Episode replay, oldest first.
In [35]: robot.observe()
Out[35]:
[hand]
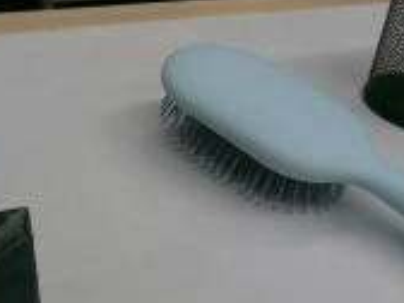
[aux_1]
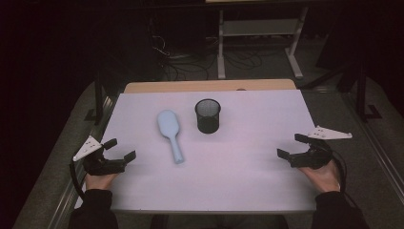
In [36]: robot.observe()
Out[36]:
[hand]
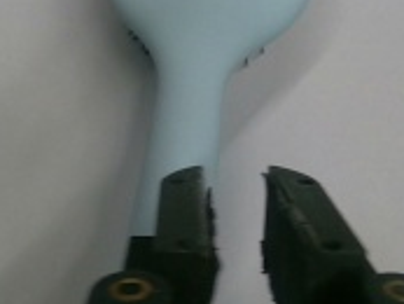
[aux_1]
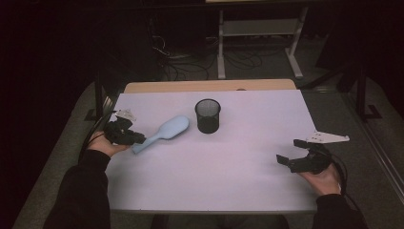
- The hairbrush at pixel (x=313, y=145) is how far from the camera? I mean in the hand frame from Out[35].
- 9.5 inches.
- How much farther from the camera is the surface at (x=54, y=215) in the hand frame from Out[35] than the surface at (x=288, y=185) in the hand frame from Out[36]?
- 5.4 inches.
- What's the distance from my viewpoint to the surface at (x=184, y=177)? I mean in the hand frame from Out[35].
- 10.7 inches.
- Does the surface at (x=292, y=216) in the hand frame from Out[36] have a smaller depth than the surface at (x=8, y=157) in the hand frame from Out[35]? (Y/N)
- Y.
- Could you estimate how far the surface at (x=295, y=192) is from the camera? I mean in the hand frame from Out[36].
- 3.9 inches.
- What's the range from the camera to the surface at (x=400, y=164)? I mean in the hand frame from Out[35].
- 11.9 inches.
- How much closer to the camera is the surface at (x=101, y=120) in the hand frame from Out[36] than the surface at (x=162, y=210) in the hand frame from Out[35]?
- 2.7 inches.
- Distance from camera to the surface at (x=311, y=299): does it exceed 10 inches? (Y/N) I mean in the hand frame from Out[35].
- N.
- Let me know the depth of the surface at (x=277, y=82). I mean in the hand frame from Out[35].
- 10.9 inches.
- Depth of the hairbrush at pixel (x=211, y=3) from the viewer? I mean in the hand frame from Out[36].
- 6.2 inches.
